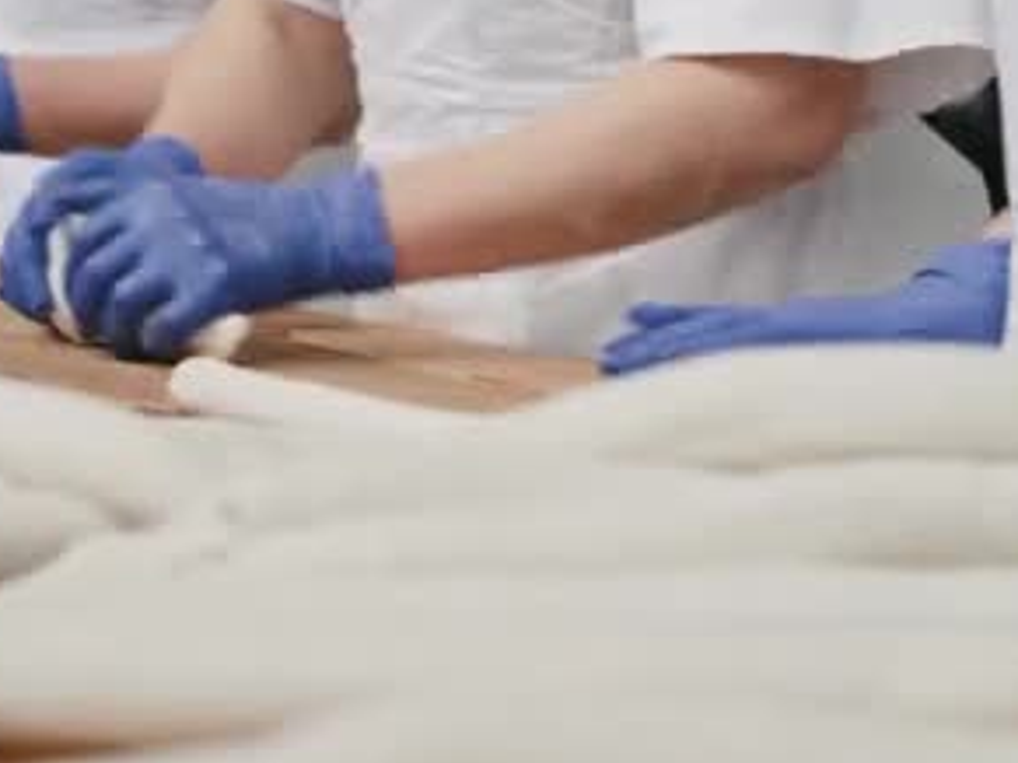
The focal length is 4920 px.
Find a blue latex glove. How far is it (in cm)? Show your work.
Pixel: (834, 320)
Edges: (606, 348), (1005, 292)
Span in the image = √((1005 − 606)² + (348 − 292)²) = 403 px
Physical span ≈ 19.0 cm
Distance from the camera = focal length × physical span / span in the image = 4920 × 19.0 / 403 = 232.0 cm
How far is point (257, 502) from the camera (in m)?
1.706
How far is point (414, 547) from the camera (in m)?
1.669
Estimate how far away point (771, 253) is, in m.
2.679
